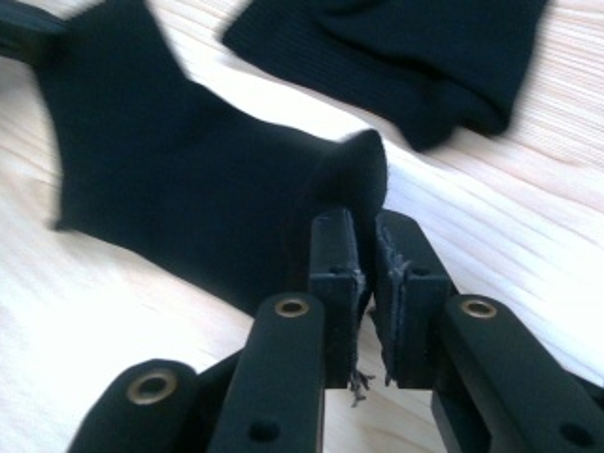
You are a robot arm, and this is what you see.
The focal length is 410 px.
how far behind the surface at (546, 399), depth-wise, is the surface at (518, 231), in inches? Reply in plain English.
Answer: 4.0 inches more distance.
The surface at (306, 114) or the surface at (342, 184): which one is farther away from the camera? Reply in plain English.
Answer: The surface at (306, 114) is more distant.
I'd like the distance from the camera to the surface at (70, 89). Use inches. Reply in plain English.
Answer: Looks like 8.6 inches.
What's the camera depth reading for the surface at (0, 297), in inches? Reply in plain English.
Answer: Maybe 7.1 inches.
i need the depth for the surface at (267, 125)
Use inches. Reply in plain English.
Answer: Somewhere near 7.5 inches.
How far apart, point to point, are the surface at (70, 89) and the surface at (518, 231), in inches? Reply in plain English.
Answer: Close to 8.8 inches.
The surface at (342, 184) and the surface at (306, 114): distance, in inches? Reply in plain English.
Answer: I'd say 2.7 inches.
